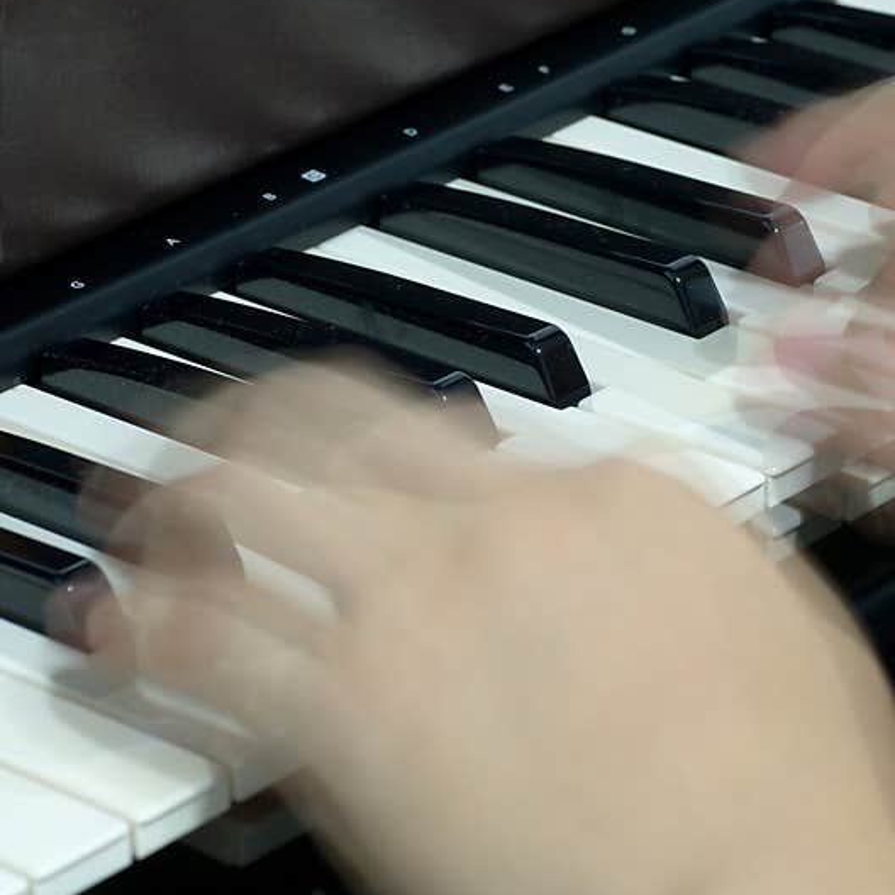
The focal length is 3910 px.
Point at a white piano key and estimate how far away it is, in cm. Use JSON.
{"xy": [616, 329], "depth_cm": 86.5}
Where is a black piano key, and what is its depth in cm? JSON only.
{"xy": [421, 321], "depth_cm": 85.2}
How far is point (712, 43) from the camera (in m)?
0.993
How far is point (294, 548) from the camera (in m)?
0.744
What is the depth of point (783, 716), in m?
0.724
